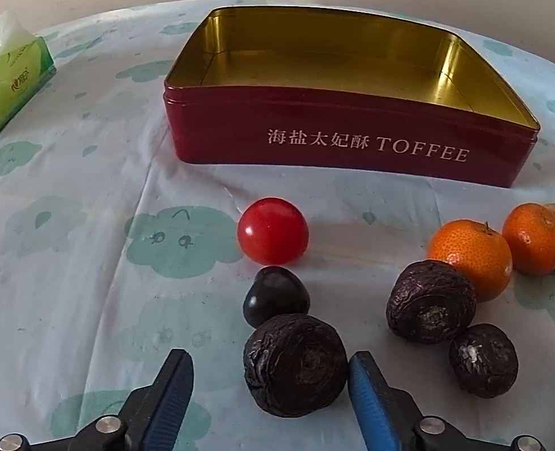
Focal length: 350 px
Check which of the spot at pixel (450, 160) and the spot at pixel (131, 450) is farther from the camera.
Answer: spot at pixel (450, 160)
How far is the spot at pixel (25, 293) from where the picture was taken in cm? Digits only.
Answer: 14.7
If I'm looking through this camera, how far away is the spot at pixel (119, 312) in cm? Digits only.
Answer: 14.3
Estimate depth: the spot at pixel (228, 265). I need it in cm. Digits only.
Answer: 16.0
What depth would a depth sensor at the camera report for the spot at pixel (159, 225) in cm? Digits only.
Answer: 17.5
